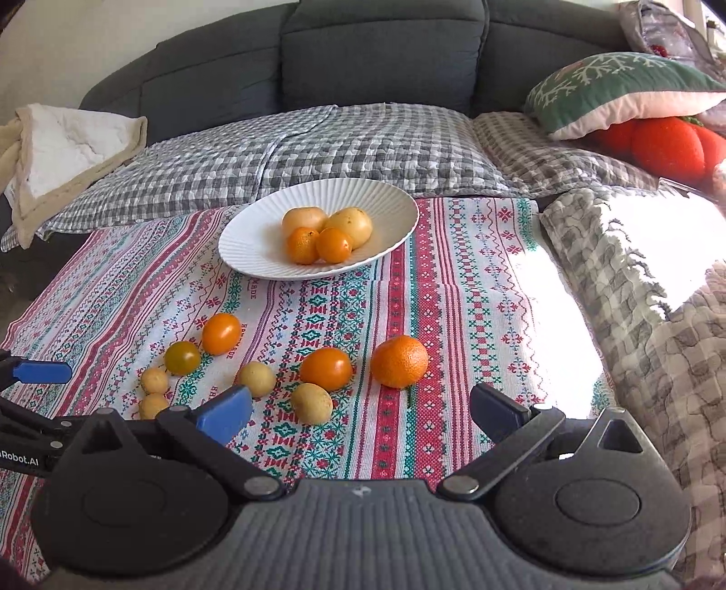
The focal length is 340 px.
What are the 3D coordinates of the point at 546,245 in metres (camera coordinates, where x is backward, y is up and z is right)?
(-0.331, 0.069, 0.207)

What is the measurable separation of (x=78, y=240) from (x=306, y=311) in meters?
0.644

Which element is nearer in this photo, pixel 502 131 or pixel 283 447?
pixel 283 447

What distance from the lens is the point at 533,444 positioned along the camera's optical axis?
6.8 centimetres

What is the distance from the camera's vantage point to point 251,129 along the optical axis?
70.6 cm

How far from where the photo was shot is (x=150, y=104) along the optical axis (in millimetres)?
879

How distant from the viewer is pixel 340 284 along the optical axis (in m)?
0.301

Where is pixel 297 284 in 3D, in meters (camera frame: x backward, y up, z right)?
(-0.307, 0.022, -0.057)

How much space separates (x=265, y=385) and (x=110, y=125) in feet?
4.393

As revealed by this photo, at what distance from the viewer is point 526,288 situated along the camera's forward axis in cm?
28.3

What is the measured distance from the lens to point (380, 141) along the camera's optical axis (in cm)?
47.3

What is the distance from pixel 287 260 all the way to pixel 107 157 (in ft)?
3.643

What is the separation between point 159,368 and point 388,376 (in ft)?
0.605

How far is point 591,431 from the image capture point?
6.6 cm

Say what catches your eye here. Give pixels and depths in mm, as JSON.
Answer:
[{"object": "ribbed white plate", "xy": [254, 245], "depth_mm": 351}, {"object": "embroidered striped cloth", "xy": [453, 282], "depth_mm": 301}, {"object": "dimpled orange mandarin", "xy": [399, 360], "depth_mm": 211}]

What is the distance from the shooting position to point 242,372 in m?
0.227

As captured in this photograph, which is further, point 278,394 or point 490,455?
point 278,394
